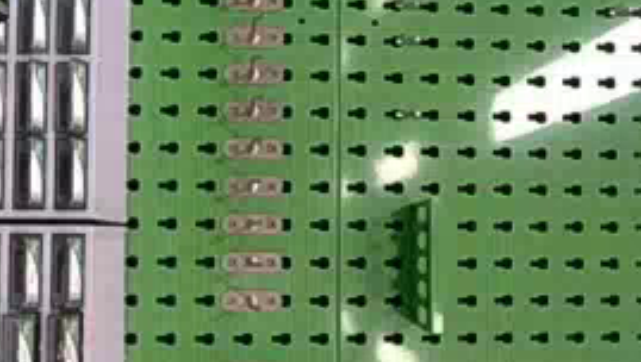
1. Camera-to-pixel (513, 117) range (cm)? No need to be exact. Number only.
73
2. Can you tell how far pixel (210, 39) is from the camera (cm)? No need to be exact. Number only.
70
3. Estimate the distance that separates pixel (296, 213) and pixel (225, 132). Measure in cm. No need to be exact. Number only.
14
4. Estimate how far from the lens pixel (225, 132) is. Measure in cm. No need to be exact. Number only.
67
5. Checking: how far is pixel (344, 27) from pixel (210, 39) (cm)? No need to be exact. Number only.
18
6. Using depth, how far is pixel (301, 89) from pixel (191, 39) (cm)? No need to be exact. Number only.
16
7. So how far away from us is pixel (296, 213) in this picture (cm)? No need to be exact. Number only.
68
